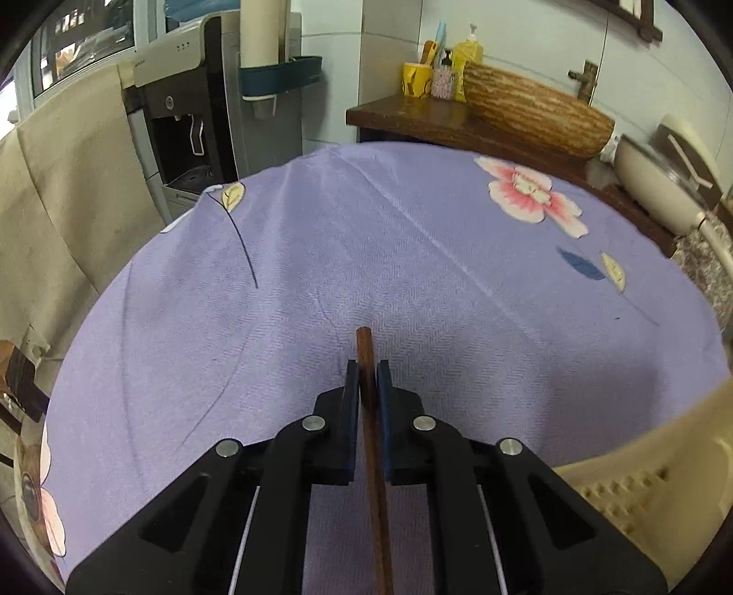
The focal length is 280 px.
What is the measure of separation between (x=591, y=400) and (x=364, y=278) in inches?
6.74

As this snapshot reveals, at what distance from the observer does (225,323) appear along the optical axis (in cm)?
15.1

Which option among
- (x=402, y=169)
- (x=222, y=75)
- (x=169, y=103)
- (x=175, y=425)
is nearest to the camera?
(x=175, y=425)

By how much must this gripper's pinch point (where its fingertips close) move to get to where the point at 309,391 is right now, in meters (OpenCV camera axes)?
(-0.028, 0.012, 0.000)

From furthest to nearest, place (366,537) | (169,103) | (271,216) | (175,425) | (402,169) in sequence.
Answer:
1. (169,103)
2. (402,169)
3. (271,216)
4. (175,425)
5. (366,537)

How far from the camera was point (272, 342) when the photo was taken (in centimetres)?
14.6

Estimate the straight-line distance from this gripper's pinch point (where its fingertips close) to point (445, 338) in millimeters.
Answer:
52

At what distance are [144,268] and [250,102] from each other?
0.432m

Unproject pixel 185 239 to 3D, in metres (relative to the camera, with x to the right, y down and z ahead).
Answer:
(-0.148, -0.047, 0.193)

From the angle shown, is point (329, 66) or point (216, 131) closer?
point (216, 131)

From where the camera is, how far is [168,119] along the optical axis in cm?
43.5

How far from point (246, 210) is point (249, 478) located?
8.28 inches

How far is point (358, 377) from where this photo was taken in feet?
0.362

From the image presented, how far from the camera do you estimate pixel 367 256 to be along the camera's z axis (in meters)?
0.190

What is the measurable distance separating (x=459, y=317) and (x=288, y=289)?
0.105 metres

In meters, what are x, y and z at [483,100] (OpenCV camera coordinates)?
(0.237, -0.399, 0.434)

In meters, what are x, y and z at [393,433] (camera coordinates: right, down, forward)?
(0.008, 0.042, 0.078)

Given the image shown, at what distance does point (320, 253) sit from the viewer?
0.189m

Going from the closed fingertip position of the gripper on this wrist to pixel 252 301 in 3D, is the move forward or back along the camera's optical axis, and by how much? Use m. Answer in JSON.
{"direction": "forward", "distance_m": 0.031}

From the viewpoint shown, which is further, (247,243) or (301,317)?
(247,243)

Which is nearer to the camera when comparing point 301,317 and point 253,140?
point 301,317

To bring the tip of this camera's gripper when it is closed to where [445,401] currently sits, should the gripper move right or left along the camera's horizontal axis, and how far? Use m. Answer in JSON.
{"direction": "right", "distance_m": 0.040}

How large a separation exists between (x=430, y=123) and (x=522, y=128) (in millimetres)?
184

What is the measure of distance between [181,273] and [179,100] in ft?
1.616

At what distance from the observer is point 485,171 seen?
0.293 meters

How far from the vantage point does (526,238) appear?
0.220m

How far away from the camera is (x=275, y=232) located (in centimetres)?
20.0
